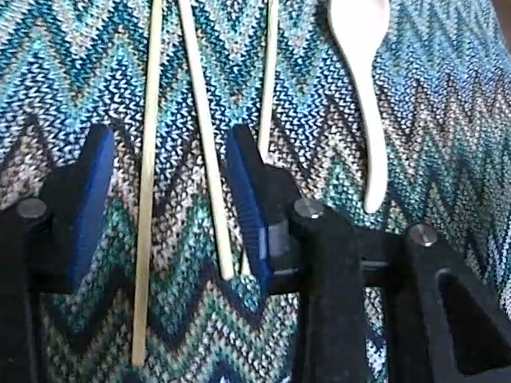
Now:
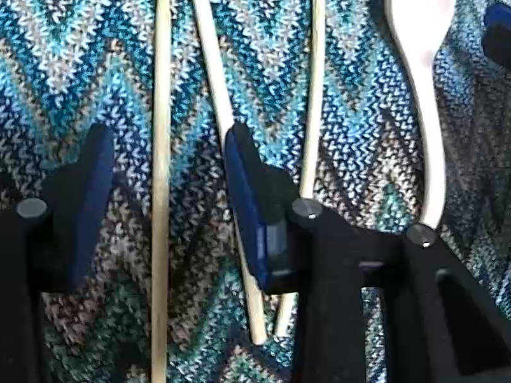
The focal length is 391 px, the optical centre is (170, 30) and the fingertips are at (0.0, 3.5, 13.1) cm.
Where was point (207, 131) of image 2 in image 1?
[185, 94]
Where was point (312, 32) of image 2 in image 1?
[267, 31]
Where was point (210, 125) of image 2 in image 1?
[188, 90]
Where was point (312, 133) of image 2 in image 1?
[266, 105]
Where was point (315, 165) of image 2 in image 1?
[270, 130]
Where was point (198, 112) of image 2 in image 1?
[179, 80]
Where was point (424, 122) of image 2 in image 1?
[365, 109]
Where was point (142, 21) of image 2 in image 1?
[141, 14]
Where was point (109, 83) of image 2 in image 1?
[115, 54]
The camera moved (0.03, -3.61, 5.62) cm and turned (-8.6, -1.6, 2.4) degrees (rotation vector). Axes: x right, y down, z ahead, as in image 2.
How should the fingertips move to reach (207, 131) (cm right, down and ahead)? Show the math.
Match in image 1: (185, 94)
Lens distortion: small
Without the rotation = (185, 94) rotated by (8.6, 1.6, -2.4) degrees = (197, 34)
Parallax in y = 34 - 131 = -97 px
Pixels from centre = 34 - 30 = 4 px
Depth = (focal length * move down - pixels from centre * move ahead) / parallax = (391 * (-3.61) - 4 * 5.62) / (-97) = (-1411.51 - 22.48) / (-97) = -1433.99 / (-97) = 14.8 cm
Right of the camera = (x - centre x) * depth / focal length = (207 - 170) * 14.8 / 391 = 1.4 cm
Down from the camera = (y - centre y) * depth / focal length = (131 - 30) * 14.8 / 391 = 3.8 cm
From the fingertips = (right, down, depth) - fingertips = (1.4, 3.8, 14.8) - (0.0, 3.5, 13.1) = (1.4, 0.3, 1.7) cm
Between the fingers? maybe
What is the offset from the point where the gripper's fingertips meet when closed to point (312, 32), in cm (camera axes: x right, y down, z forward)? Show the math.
Match in image 1: (267, 31)
Lens distortion: small
Without the rotation = (267, 31) rotated by (8.6, 1.6, -2.4) degrees = (279, -33)
Parallax in y = -33 - 32 = -65 px
Pixels from centre = -33 - 30 = -63 px
Depth = (focal length * move down - pixels from centre * move ahead) / parallax = (391 * (-3.61) - (-63) * 5.62) / (-65) = (-1411.51 - (-354.06)) / (-65) = -1057.45 / (-65) = 16.3 cm
Right of the camera ~ 6.2 cm
Down from the camera ~ 0.1 cm
From the fingertips = (right, down, depth) - fingertips = (6.2, 0.1, 16.3) - (0.0, 3.5, 13.1) = (6.2, -3.4, 3.2) cm
Between the fingers? no
